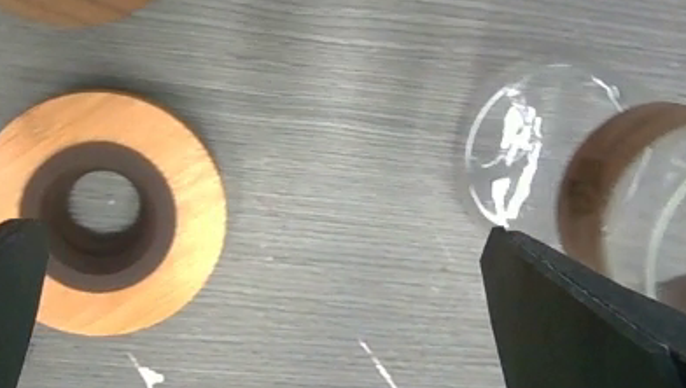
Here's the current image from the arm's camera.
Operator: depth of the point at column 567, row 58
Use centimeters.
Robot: 33.9 cm.
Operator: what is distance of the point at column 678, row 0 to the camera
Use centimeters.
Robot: 34.3 cm.
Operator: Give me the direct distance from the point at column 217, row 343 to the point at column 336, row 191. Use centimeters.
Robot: 8.7 cm.
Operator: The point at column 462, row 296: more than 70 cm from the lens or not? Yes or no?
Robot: No.
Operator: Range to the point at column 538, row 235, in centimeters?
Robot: 35.9 cm.
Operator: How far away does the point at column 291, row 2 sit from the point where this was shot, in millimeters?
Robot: 308 mm.
